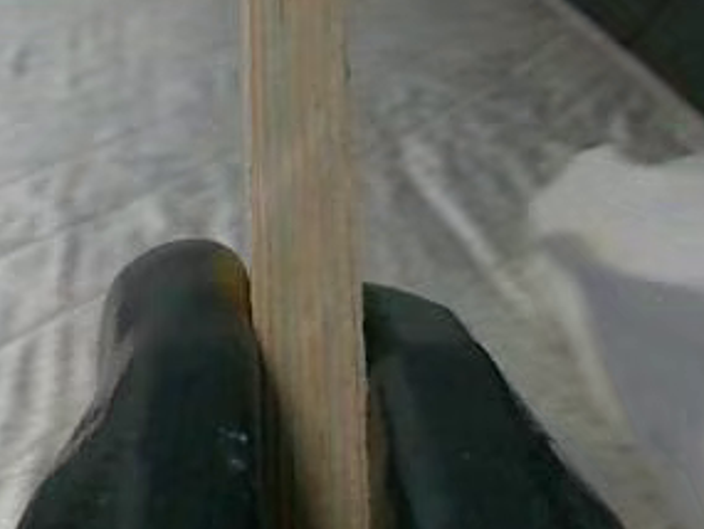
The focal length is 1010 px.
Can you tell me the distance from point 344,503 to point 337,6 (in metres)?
0.044

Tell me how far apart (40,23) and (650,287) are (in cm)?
84.6

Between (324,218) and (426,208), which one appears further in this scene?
(426,208)

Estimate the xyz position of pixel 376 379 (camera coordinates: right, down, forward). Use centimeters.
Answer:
(0.2, 0.9, 7.8)

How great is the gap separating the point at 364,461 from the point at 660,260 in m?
0.577

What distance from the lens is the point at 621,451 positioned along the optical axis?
64.4 centimetres

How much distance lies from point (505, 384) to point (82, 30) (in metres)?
1.173

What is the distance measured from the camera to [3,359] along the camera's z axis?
0.657 meters

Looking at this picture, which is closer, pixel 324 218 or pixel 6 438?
pixel 324 218

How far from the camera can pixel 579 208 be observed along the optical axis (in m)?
0.721

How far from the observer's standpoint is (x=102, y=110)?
0.990m

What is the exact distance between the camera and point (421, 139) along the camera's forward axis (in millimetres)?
988

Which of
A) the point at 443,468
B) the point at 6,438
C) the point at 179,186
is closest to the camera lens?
the point at 443,468

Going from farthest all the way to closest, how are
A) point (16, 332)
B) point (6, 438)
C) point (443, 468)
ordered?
point (16, 332) → point (6, 438) → point (443, 468)

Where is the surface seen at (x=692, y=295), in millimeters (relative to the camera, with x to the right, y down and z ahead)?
(185, 17, 587)

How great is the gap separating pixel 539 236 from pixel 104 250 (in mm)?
328

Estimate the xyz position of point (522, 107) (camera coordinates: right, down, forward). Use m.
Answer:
(0.171, -0.161, 1.063)

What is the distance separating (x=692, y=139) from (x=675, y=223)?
41.2cm

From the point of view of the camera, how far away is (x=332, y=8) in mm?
91

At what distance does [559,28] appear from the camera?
125.7 centimetres

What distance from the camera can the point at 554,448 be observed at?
7.3cm

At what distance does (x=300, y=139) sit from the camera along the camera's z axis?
0.086 m

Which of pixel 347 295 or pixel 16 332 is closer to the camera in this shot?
pixel 347 295
